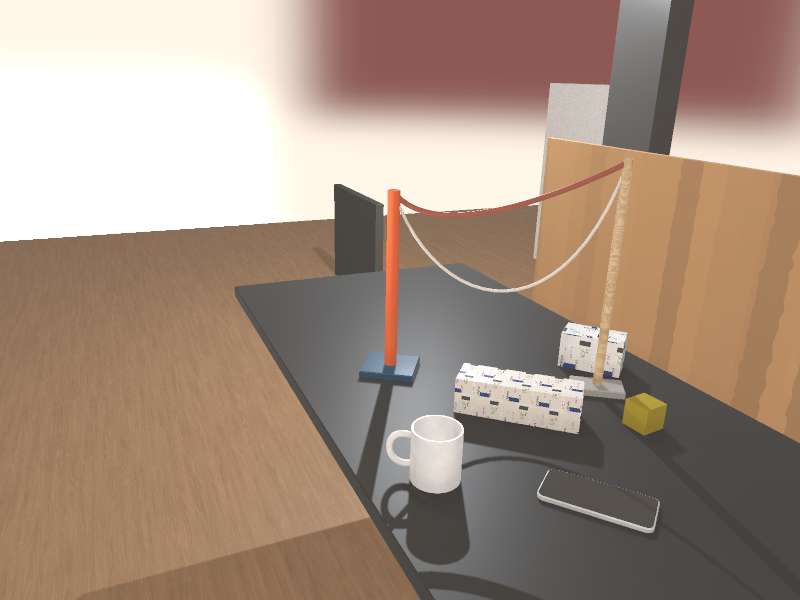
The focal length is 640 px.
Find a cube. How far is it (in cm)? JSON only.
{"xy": [644, 413], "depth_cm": 106.8}
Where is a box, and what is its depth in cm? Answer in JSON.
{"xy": [585, 349], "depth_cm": 129.3}
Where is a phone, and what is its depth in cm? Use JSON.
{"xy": [600, 500], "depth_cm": 89.3}
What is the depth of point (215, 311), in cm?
339.6
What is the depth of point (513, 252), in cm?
469.6
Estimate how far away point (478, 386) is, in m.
1.104
